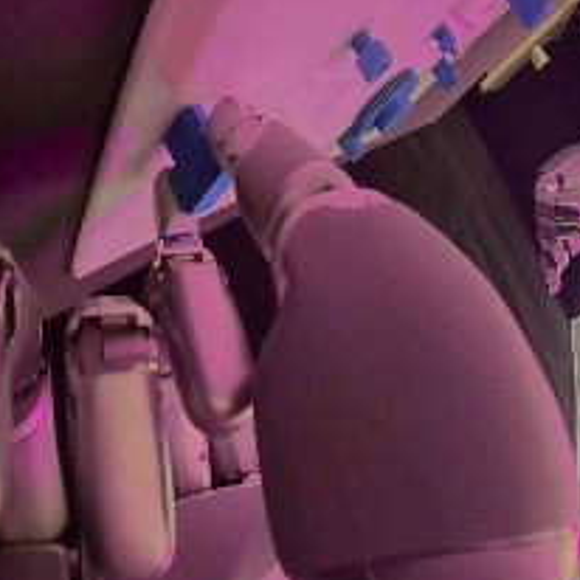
Seen from the camera, point (66, 218) lies at a depth of 5.1 in.
Seen from the camera, point (364, 111) lies at a depth of 10.8 in.
Seen from the camera, point (60, 249) lies at a depth of 5.7 in.
Seen from the camera, point (432, 77) lies at a depth of 14.0 in.
Seen from the camera, point (74, 26) lies at a depth of 2.7 in.
